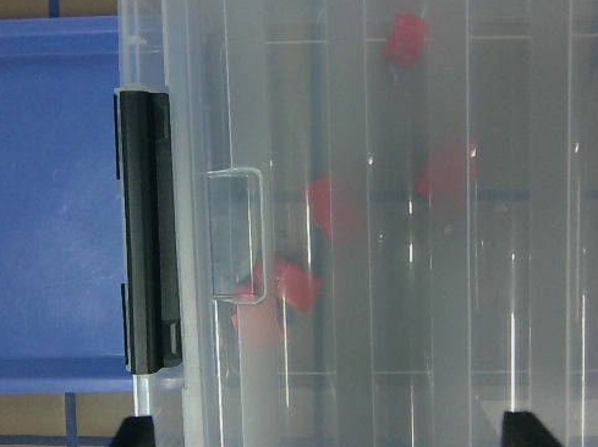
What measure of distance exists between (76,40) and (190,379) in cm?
31.3

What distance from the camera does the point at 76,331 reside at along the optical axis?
20.91 inches

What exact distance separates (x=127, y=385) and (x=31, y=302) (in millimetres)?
123

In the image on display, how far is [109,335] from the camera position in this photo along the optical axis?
0.531 m

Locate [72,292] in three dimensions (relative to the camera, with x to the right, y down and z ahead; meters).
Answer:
(-0.213, 0.065, 0.528)

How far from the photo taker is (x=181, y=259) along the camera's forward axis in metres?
0.359

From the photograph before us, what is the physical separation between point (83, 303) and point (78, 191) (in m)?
0.106

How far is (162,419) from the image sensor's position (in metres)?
0.363

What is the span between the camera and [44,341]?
0.533m

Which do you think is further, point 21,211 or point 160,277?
point 21,211

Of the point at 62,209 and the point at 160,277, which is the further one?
the point at 62,209

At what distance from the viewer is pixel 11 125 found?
51.3cm

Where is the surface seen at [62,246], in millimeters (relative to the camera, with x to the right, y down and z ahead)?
(-221, 21, 524)

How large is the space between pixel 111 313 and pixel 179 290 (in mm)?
201

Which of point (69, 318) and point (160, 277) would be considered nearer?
point (160, 277)

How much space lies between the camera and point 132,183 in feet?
1.122

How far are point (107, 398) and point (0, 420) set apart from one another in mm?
109

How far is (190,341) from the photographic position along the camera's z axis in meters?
0.364

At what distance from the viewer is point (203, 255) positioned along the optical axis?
1.219 ft

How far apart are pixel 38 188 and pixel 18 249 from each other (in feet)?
0.200

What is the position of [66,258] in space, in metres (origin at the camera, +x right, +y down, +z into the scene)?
(-0.218, 0.033, 0.525)
